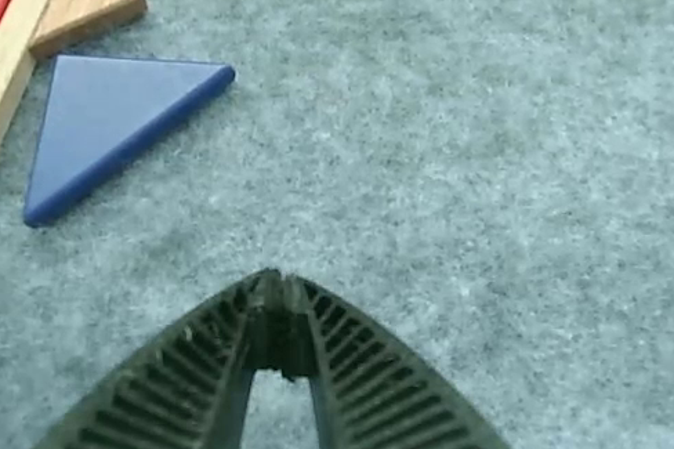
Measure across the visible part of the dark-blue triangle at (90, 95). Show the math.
Real size ≈ 3.5 cm
Edge pixels: (59, 55), (137, 157)
Size in pixels = √((137 - 59)² + (157 - 55)²) = 128 px
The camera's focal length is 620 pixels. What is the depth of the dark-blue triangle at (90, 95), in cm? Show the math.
Distance from the camera = focal length × real size / size in pixels = 620 × 3.5 / 128 = 17.0 cm
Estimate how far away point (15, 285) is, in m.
0.153
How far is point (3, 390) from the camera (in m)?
0.144
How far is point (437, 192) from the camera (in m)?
0.167
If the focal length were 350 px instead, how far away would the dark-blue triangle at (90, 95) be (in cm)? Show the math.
Distance from the camera = focal length × real size / size in pixels = 350 × 3.5 / 128 = 9.6 cm
